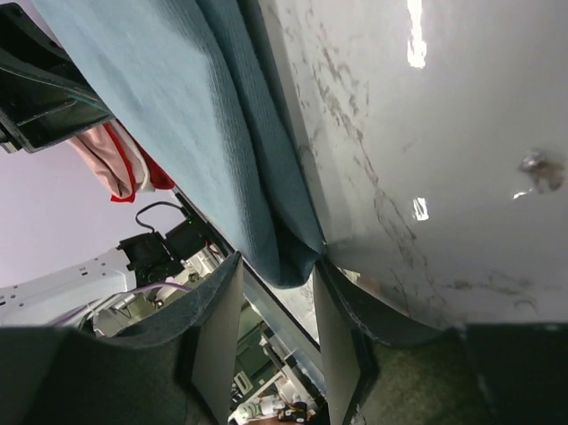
<question>Guess how far point 192,35 is from the lens. Give it in centimeters. Number only.</question>
<answer>8.3</answer>
<question>Point 185,73 further away than point 188,165? Return a boolean.</question>
<answer>false</answer>
<question>Can you tell how far point 257,75 is from the camera? Give it in centimeters. Number only.</question>
<answer>8.6</answer>
